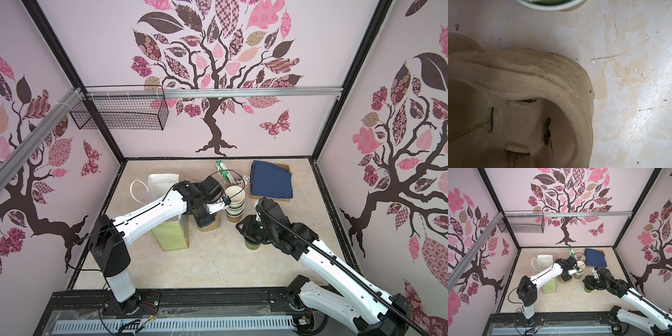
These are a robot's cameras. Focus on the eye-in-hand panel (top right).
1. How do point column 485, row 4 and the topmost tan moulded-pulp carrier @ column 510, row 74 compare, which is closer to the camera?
topmost tan moulded-pulp carrier @ column 510, row 74
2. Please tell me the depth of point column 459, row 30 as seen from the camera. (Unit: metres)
0.222
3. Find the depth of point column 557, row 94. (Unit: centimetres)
8.0
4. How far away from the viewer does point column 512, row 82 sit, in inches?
3.1
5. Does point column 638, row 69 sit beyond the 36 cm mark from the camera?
No
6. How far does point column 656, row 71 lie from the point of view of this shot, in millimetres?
191
